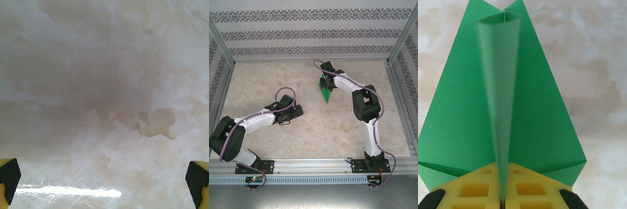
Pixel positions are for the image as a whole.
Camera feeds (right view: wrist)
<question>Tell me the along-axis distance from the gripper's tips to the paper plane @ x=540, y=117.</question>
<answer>1.1 centimetres</answer>
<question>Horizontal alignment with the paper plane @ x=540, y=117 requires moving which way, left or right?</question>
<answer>Right</answer>
